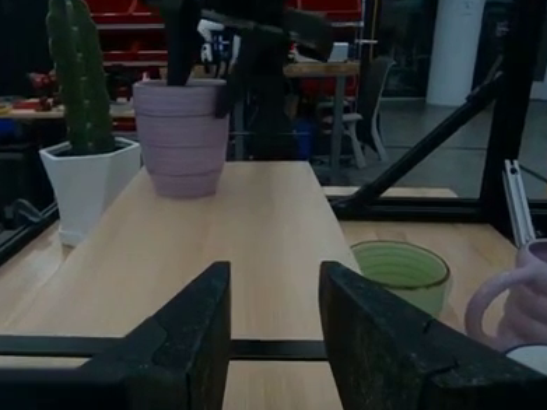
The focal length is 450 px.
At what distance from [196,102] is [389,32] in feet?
17.018

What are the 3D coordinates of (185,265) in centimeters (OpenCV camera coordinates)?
(-5.7, 3.9, 28.7)

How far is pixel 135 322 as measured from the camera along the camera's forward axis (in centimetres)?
22.5

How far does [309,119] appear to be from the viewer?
3117mm

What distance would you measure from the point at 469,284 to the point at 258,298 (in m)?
0.415

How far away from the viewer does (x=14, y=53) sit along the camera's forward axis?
3.688 metres

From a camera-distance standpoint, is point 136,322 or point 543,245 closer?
point 136,322

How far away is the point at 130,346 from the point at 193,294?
0.071 feet

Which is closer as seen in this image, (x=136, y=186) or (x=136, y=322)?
(x=136, y=322)

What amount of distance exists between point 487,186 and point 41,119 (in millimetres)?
2960

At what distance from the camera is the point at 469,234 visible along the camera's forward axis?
2.396 ft

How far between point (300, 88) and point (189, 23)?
110.55 inches

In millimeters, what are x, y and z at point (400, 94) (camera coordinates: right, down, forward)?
(1436, -1258, 5269)

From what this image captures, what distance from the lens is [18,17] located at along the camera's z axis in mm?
3643

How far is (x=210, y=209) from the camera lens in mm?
388

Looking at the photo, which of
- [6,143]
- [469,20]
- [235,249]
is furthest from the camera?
[469,20]

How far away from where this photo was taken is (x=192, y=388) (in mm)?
59

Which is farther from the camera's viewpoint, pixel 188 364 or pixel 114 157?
pixel 114 157

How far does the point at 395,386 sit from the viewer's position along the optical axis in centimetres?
6.9

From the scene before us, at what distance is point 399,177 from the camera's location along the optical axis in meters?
0.765

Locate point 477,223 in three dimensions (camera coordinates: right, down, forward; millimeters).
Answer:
(337, 30, 774)

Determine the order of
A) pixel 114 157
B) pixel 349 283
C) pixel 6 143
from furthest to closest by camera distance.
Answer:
pixel 6 143 → pixel 114 157 → pixel 349 283

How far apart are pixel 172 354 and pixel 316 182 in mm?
423
